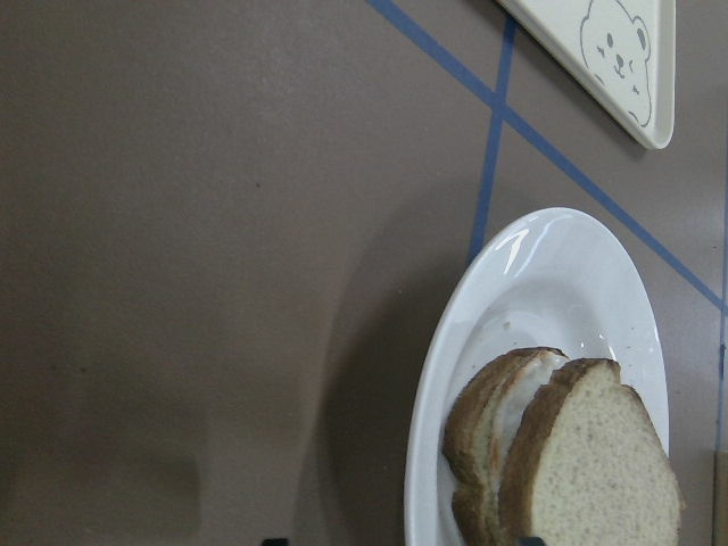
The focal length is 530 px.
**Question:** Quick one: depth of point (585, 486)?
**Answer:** Approximately 20.5 cm.

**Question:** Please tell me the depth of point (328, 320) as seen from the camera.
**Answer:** Approximately 20.2 cm.

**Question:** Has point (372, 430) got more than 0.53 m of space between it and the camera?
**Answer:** Nope.

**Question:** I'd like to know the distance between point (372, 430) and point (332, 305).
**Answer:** Approximately 5.5 cm.

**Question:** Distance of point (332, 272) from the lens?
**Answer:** Approximately 20.5 cm.

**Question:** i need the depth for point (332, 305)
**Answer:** Approximately 20.4 cm.

